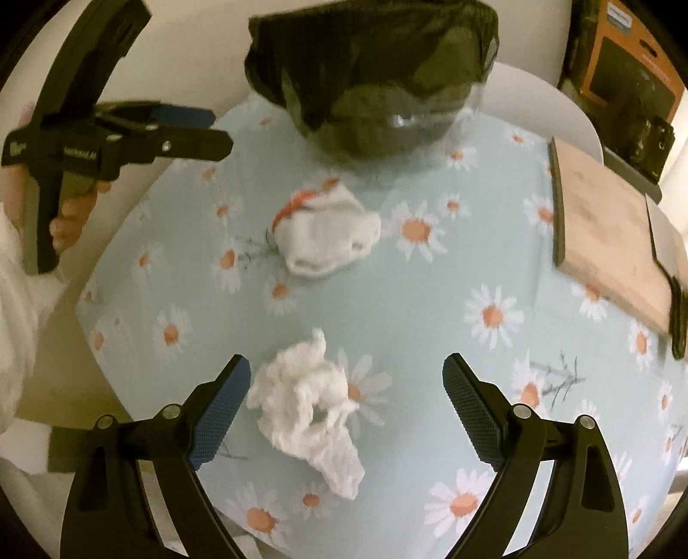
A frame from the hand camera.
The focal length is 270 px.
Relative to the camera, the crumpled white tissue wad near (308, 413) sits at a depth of 14.8 cm.
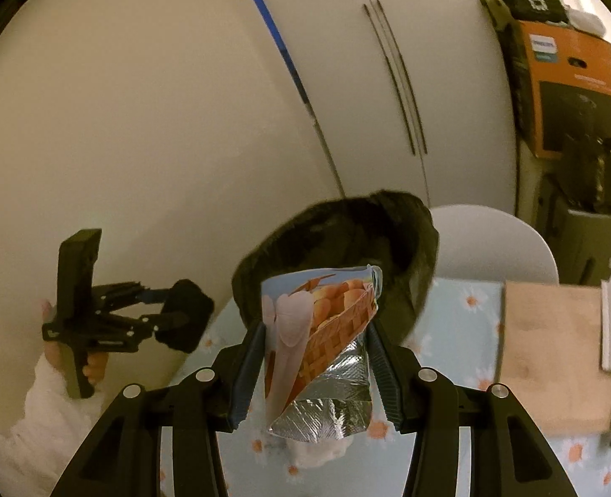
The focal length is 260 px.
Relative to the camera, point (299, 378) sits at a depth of 9.3 cm.
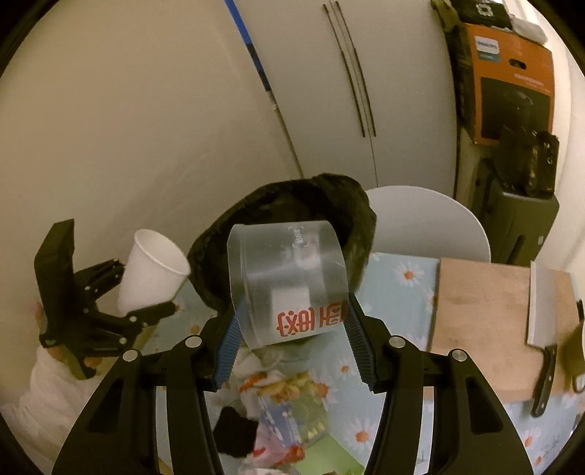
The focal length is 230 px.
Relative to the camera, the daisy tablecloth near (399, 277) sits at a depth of 37.7 cm.
